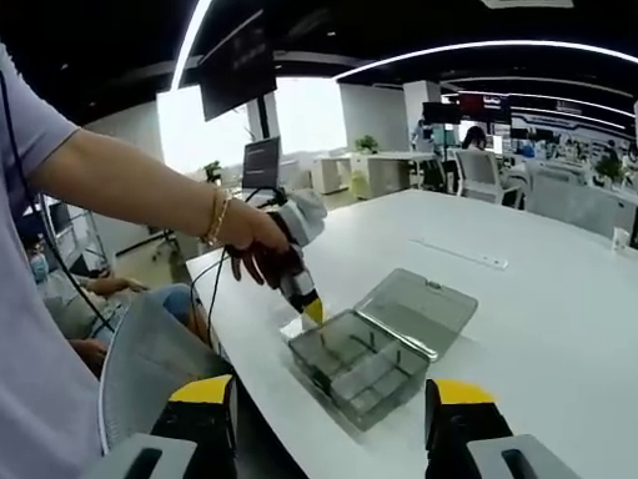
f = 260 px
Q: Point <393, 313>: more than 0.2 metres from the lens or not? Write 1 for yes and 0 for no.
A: 1
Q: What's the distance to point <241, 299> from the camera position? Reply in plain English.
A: The distance between the lens and point <241, 299> is 0.558 metres.
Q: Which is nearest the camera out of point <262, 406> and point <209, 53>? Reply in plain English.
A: Between point <209, 53> and point <262, 406>, the nearer to the camera turns out to be point <262, 406>.
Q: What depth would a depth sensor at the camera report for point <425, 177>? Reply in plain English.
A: The camera is separated from point <425, 177> by 4.344 metres.
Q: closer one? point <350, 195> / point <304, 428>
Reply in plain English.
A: Comparing how far point <350, 195> and point <304, 428> are from the camera, the nearer is point <304, 428>.
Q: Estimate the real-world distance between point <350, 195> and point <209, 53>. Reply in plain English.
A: As the crow flies, point <350, 195> to point <209, 53> is 4.027 metres.
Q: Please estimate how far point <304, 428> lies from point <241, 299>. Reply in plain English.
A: The segment joining point <304, 428> and point <241, 299> has a length of 0.352 metres.
